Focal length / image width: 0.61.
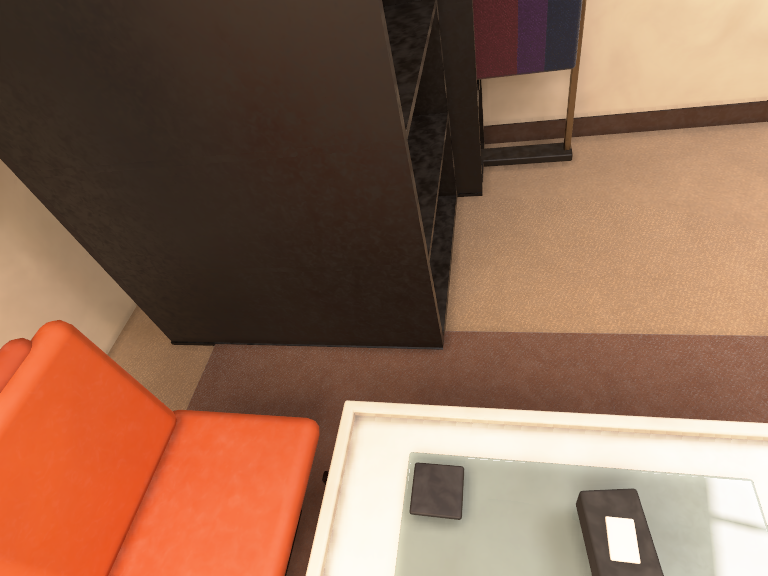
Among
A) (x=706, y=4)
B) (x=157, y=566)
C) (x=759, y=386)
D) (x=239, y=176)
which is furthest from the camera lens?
(x=706, y=4)

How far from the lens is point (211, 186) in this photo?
1.66 metres

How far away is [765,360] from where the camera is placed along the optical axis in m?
1.89

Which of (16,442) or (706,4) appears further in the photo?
(706,4)

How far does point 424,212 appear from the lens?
6.544ft

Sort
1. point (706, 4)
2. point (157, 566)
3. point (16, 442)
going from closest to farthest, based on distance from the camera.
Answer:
1. point (16, 442)
2. point (157, 566)
3. point (706, 4)

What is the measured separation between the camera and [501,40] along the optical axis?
2369 millimetres

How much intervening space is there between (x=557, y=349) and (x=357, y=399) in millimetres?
909

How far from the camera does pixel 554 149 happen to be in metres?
2.96

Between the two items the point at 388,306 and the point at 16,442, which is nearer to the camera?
the point at 16,442

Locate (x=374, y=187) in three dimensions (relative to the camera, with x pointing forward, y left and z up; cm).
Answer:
(155.5, 3.1, 32.6)

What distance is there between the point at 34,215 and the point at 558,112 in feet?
9.58

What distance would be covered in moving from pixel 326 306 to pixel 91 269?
1383mm

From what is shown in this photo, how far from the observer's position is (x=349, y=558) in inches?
49.77

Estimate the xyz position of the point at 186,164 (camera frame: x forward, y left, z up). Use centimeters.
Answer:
(160.3, 66.1, 41.3)

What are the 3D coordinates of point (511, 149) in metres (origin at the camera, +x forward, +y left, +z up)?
(3.041, -0.809, 0.879)

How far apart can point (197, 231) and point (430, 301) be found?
37.85 inches

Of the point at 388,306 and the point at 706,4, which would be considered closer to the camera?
the point at 388,306

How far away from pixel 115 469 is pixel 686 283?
2385 millimetres

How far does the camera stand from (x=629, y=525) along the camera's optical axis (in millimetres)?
1066

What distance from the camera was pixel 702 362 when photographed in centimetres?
193.6

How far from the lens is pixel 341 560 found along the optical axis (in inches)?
49.79

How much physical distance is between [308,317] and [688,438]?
1505 millimetres
